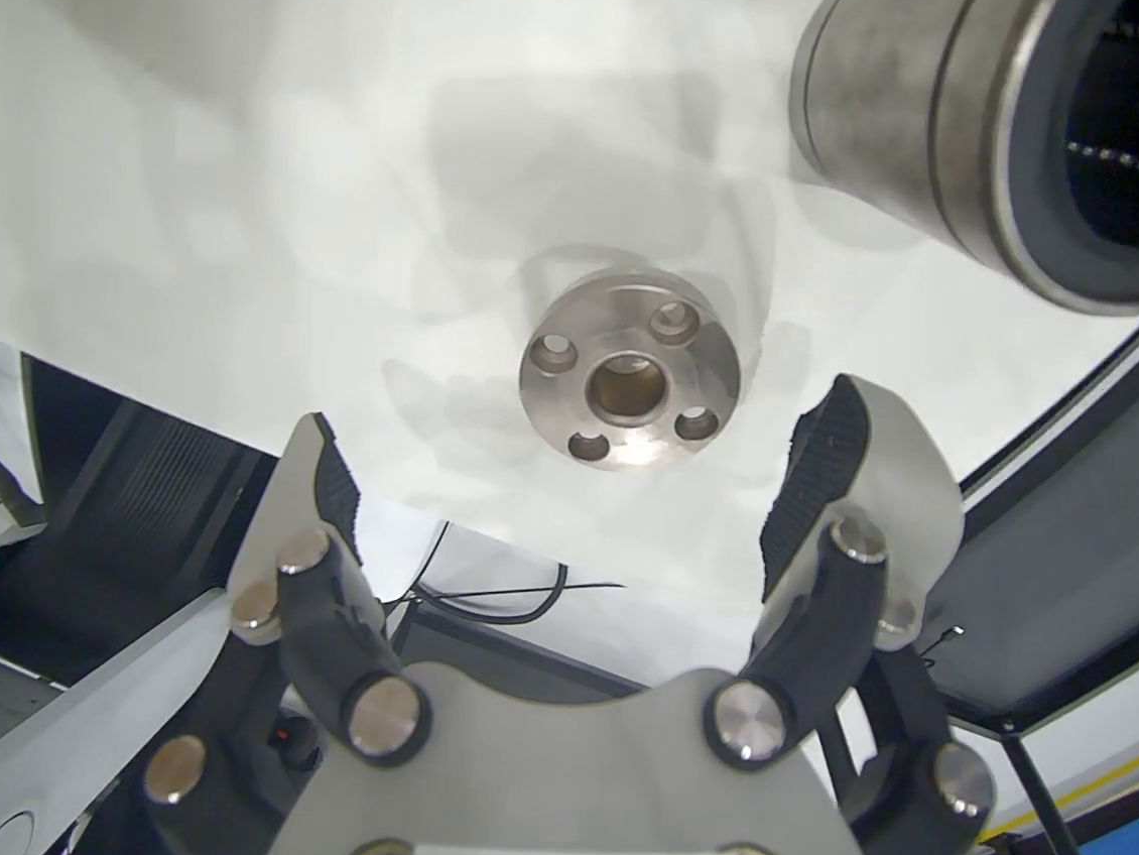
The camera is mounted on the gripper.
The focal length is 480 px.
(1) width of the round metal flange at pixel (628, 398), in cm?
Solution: approximately 5.2 cm
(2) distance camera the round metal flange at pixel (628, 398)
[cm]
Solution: approximately 12.0 cm
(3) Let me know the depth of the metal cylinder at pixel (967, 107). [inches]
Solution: approximately 1.9 in
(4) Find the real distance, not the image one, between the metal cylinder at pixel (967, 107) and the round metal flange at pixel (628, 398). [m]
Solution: approximately 0.085 m
